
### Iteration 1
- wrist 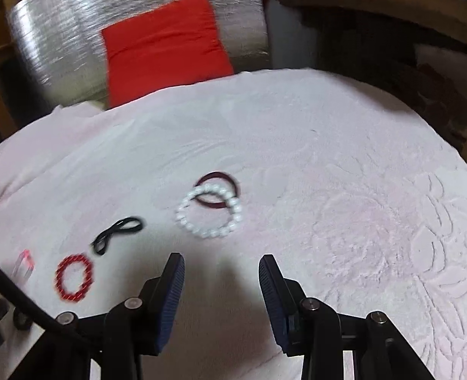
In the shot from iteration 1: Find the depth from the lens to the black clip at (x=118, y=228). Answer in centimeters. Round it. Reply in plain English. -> The black clip at (x=118, y=228) lies at roughly 23 cm from the camera.
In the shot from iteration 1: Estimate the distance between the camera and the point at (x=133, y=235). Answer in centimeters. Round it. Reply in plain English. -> The distance between the lens and the point at (x=133, y=235) is 23 cm.

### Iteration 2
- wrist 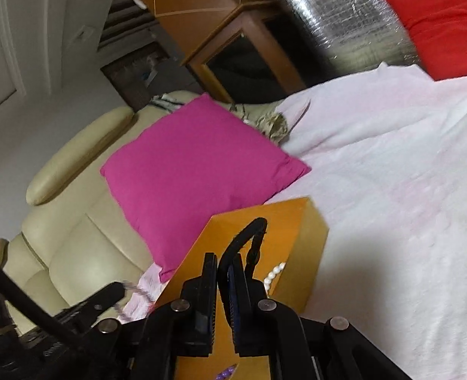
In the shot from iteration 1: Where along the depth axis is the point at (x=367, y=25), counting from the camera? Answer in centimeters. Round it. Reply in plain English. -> The distance between the camera and the point at (x=367, y=25) comes out to 57 cm.
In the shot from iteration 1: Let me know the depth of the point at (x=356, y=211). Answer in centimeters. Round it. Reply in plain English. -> The point at (x=356, y=211) appears at a camera distance of 22 cm.
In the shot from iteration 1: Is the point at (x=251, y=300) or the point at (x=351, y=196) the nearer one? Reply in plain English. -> In the depth comparison of the point at (x=251, y=300) and the point at (x=351, y=196), the closer one is the point at (x=251, y=300).
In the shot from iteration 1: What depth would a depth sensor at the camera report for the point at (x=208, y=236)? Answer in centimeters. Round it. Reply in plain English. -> The distance from the camera to the point at (x=208, y=236) is 22 cm.
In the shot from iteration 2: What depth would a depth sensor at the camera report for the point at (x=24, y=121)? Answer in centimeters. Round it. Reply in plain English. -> From the lens, the point at (x=24, y=121) is about 268 cm away.
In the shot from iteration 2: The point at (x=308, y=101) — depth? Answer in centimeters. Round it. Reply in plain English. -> Looking through the camera, the point at (x=308, y=101) is about 57 cm away.
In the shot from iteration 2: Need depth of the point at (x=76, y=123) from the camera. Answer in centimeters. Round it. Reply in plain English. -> The depth of the point at (x=76, y=123) is 336 cm.
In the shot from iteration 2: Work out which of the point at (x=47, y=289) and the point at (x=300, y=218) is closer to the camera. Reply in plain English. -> Of the point at (x=47, y=289) and the point at (x=300, y=218), nearest the camera position is the point at (x=300, y=218).
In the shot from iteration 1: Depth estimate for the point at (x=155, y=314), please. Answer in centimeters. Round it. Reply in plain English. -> The point at (x=155, y=314) has a depth from the camera of 7 cm.
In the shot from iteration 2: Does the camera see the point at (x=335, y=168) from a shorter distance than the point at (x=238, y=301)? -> no
